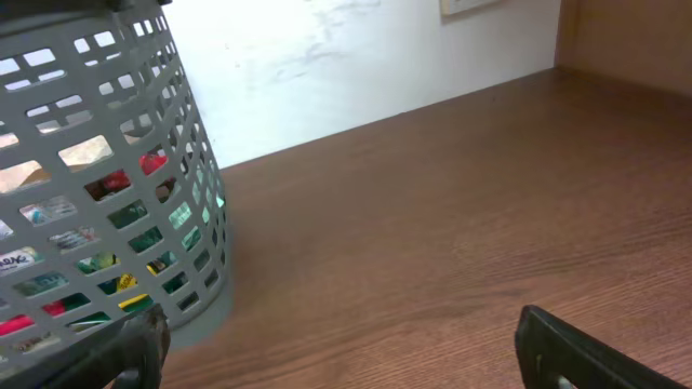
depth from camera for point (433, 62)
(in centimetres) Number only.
59.1
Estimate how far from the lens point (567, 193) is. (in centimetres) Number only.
35.9
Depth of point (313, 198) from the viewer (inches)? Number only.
18.0
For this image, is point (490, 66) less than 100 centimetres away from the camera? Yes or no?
Yes
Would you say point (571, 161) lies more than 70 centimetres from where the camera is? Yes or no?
No
